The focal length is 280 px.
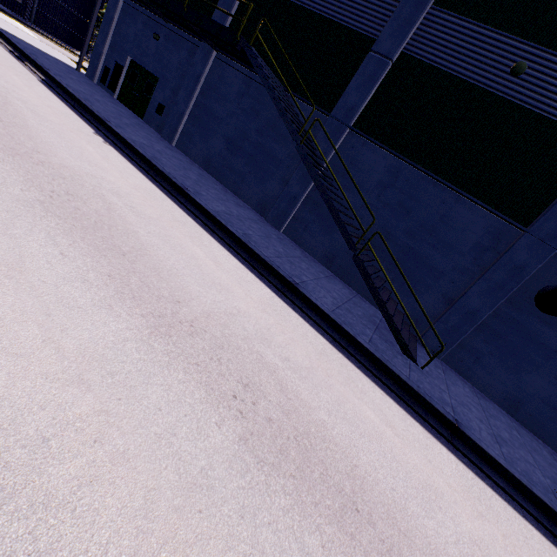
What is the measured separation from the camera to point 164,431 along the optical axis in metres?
2.77

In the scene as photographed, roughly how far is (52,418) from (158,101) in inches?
689

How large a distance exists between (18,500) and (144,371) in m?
1.41

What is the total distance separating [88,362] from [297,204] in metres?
10.3

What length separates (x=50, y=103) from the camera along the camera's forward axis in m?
9.56

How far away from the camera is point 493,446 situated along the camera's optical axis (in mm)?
6469

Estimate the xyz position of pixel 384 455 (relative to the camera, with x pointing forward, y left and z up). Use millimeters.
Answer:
(4395, -1669, -2795)

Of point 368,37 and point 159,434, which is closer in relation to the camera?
point 159,434

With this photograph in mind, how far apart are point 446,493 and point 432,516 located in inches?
32.9

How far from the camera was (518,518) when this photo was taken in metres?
5.12

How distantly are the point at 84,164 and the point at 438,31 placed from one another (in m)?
12.0

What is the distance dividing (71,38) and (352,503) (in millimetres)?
45019

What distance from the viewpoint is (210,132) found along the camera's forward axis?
13.9 m

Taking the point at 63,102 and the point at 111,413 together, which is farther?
the point at 63,102

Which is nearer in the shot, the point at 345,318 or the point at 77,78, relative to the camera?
the point at 345,318

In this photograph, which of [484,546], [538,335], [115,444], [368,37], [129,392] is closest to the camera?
[115,444]

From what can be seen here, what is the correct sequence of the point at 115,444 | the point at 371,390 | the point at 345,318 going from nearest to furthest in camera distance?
the point at 115,444 → the point at 371,390 → the point at 345,318

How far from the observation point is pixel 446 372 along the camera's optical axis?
367 inches

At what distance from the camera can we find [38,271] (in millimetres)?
3479

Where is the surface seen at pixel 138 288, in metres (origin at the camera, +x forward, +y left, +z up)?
(4.30, 2.16, -0.15)

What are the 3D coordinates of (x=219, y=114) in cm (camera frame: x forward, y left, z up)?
(1360, 287, 801)

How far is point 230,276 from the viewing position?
6.50 m

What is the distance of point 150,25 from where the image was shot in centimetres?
1512
